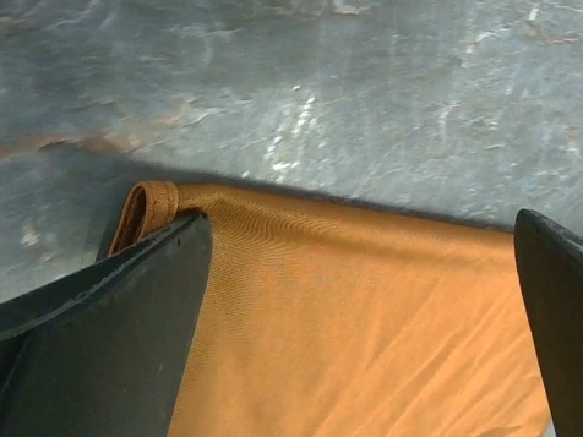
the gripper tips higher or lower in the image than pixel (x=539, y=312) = higher
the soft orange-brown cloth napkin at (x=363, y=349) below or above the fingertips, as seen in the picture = below
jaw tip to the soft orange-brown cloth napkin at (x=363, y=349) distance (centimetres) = 11.3
